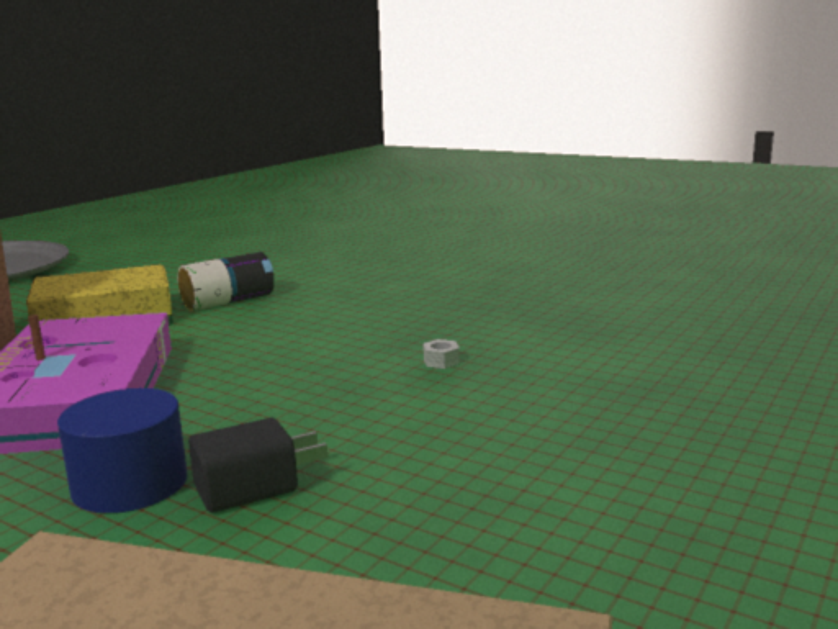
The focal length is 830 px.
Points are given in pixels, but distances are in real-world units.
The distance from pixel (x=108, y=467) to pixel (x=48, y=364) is 13.0 cm.
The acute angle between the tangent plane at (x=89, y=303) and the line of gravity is 1 degree.
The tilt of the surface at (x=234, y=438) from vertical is 90 degrees.
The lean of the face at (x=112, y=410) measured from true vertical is 90 degrees.
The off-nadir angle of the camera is 72 degrees.
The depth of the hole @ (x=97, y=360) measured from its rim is 0.4 cm.
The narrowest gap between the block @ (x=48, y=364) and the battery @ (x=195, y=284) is 6.4 cm.
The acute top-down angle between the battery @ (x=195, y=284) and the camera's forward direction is 54 degrees.
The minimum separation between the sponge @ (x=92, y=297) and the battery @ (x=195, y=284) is 0.8 cm.
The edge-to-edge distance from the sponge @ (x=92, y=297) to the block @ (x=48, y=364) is 2.9 cm.
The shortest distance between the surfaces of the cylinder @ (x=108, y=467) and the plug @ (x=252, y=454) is 0.5 cm.
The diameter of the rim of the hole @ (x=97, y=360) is 2.0 cm.
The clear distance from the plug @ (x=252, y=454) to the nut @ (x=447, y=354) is 12.3 cm.
